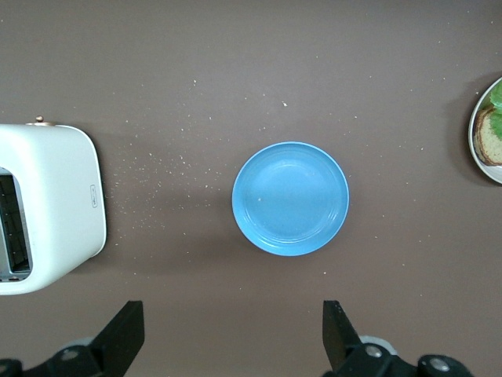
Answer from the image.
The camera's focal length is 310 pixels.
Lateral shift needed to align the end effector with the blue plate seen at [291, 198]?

0.075 metres right

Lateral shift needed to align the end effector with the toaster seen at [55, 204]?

0.252 metres left

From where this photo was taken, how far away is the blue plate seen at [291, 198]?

0.532 metres

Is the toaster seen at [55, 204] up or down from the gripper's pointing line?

up

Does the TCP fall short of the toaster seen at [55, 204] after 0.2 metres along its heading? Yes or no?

yes

